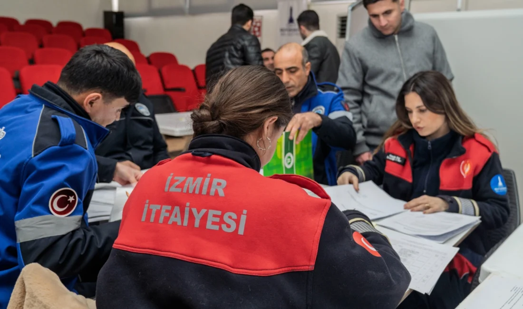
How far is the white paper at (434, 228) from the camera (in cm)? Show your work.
Endpoints: (377, 224), (480, 220)
Physical size ~ 34.2 cm
Size in pixels = sqrt((480 - 377)**2 + (224 - 220)**2) = 103 px
Focal length ~ 440 px
Depth = focal length * physical size / size in pixels = 440 * 34.2 / 103 = 146.1 cm
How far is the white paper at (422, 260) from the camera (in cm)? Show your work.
Endpoints: (376, 227), (458, 250)
Physical size ~ 23.6 cm
Size in pixels = sqrt((458 - 376)**2 + (250 - 227)**2) = 85 px
Depth = focal length * physical size / size in pixels = 440 * 23.6 / 85 = 122.2 cm
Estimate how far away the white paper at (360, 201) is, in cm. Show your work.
Endpoints: (324, 187), (401, 212)
Physical size ~ 30.9 cm
Size in pixels = sqrt((401 - 324)**2 + (212 - 187)**2) = 81 px
Depth = focal length * physical size / size in pixels = 440 * 30.9 / 81 = 167.9 cm
